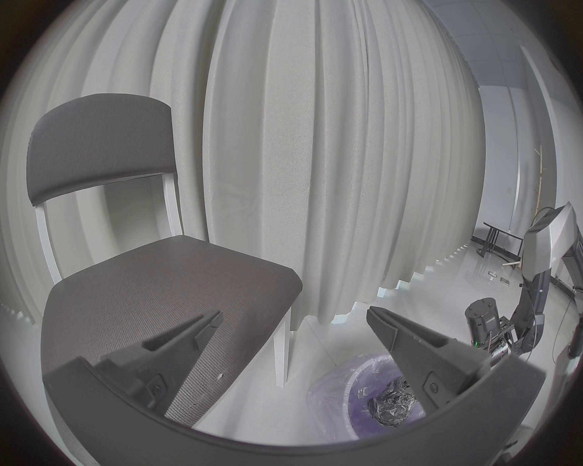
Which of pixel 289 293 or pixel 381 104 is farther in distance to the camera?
pixel 381 104

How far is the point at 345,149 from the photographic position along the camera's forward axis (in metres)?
0.400

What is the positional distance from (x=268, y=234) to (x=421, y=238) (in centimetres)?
84.4

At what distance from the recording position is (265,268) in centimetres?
25.0

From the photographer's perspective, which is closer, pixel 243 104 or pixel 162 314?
pixel 162 314

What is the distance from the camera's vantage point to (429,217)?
0.688 metres

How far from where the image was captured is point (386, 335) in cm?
6.5

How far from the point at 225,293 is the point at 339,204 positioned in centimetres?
38.7

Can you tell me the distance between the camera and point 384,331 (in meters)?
0.066

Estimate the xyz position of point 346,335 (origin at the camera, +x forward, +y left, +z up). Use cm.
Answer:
(58.3, -23.9, -43.9)

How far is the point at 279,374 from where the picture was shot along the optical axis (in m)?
0.336

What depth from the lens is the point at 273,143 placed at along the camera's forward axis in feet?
1.255

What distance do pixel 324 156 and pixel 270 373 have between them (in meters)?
0.727

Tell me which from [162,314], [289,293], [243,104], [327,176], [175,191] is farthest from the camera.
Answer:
[327,176]

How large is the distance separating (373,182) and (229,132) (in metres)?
0.437

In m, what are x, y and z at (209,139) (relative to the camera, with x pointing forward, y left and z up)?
(0.280, 0.172, 0.199)

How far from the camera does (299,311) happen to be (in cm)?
60.3

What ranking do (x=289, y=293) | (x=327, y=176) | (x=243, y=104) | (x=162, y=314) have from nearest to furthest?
(x=162, y=314), (x=289, y=293), (x=243, y=104), (x=327, y=176)

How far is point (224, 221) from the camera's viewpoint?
0.367 m

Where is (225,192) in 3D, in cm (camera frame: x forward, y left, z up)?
(34.8, 15.4, 9.7)

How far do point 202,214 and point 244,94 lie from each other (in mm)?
316

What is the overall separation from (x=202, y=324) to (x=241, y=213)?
355 millimetres

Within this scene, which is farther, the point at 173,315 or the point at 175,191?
the point at 175,191
